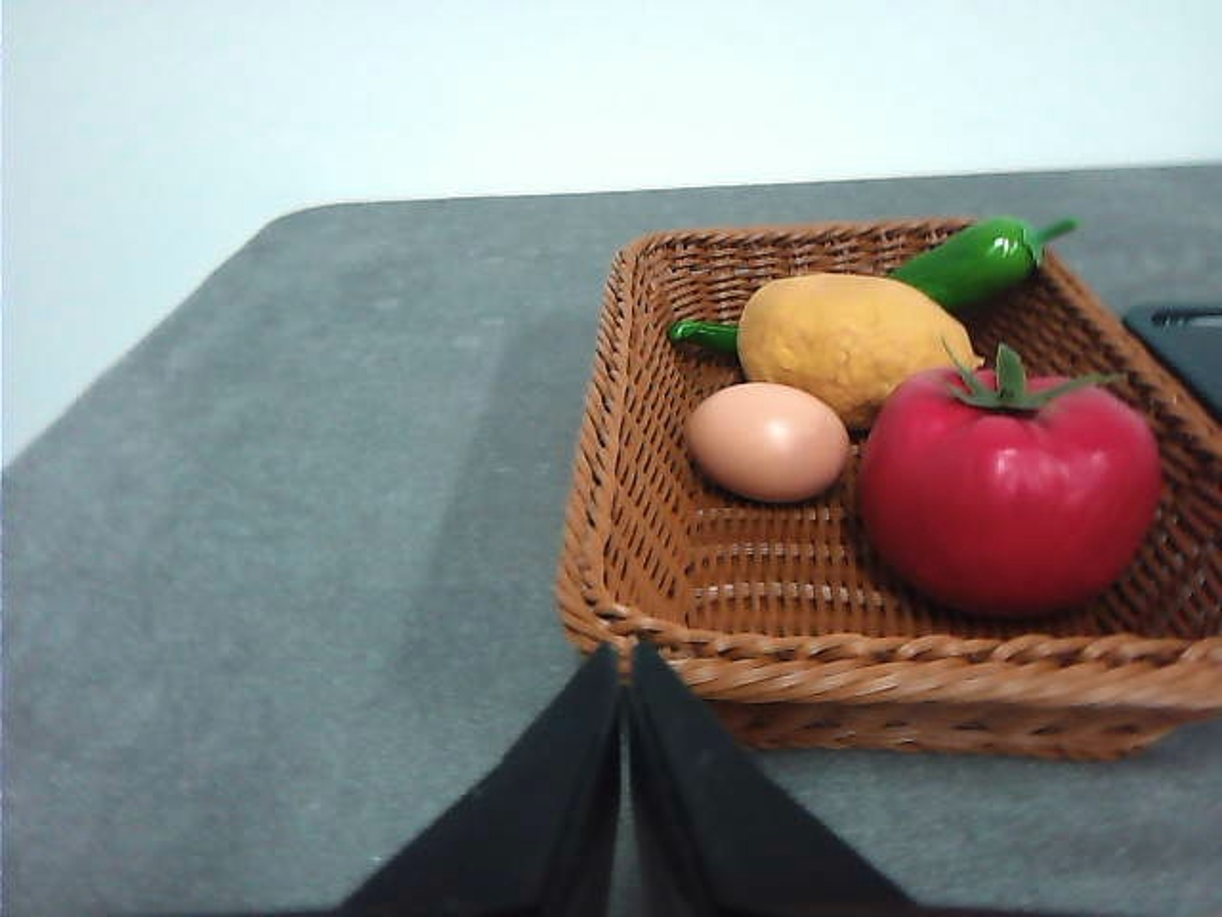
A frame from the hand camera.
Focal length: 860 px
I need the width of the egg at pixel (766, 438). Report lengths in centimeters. around 5.8 centimeters
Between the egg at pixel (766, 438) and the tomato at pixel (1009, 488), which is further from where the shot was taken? the egg
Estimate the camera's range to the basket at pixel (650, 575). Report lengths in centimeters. around 26.8 centimeters
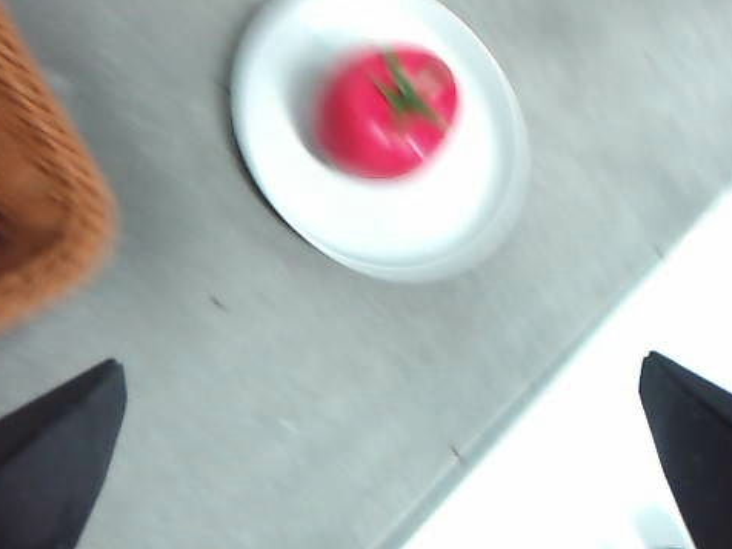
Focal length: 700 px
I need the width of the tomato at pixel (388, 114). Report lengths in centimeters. around 7.6 centimeters
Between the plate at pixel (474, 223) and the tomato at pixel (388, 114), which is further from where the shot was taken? the plate
